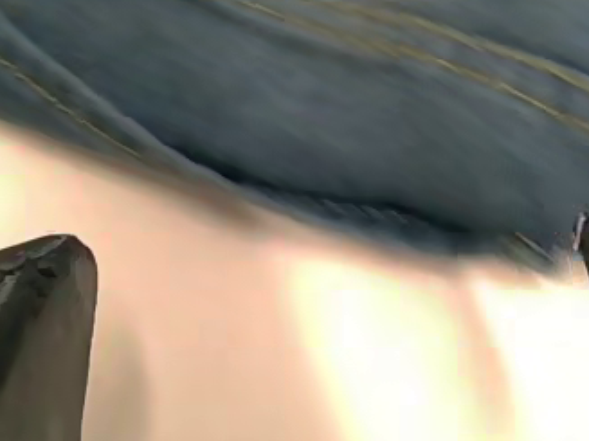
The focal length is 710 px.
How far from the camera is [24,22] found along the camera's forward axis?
0.168 metres

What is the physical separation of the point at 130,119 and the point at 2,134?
0.051 meters

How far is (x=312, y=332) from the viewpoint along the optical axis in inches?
6.35

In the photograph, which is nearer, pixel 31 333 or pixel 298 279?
pixel 31 333

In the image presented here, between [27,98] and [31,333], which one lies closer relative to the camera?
[31,333]

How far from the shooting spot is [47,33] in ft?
0.547

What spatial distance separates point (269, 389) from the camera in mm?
158

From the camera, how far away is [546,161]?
0.141 metres

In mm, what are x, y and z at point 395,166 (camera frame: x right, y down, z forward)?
(21, -11, 149)

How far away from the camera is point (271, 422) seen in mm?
156

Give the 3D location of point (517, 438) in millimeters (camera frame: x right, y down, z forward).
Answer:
(46, 45, 147)

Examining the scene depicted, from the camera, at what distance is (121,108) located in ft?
0.534

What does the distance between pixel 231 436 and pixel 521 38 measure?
0.344ft

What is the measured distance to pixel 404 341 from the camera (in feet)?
0.518

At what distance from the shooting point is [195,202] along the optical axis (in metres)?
0.177

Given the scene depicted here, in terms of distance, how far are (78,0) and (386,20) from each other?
0.074 meters

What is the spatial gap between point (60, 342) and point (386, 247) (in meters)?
0.094

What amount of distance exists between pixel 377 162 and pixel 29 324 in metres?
0.092

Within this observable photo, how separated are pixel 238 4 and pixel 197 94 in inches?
0.94

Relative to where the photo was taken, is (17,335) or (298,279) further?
(298,279)

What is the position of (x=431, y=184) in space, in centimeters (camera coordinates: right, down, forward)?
(2.8, -0.8, 14.8)
